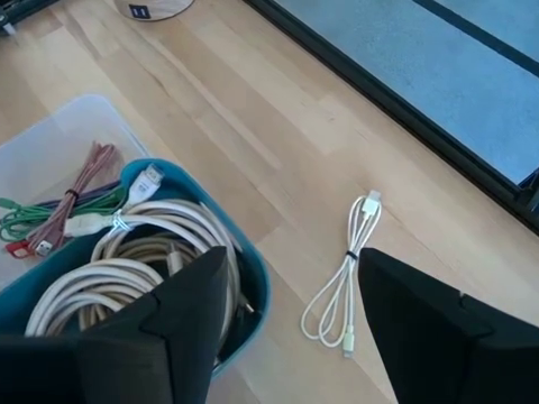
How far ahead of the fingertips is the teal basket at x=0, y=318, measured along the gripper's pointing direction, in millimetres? About 184 millimetres along the axis.
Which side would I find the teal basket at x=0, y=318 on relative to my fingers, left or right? Looks like left.
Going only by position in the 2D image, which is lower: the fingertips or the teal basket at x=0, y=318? In the 2D image, the teal basket at x=0, y=318 appears lower than the fingertips.
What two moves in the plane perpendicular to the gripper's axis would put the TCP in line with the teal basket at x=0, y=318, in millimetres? You'd move 258 millimetres left and 168 millimetres down.
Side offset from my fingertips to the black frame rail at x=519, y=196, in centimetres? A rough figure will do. I'd say 27 centimetres right.
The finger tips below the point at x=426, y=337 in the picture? No.
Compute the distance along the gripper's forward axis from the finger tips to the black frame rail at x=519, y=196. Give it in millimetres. 273 millimetres along the approach axis.
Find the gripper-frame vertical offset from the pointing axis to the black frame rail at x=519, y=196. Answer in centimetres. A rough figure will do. You'd move 8 centimetres down.
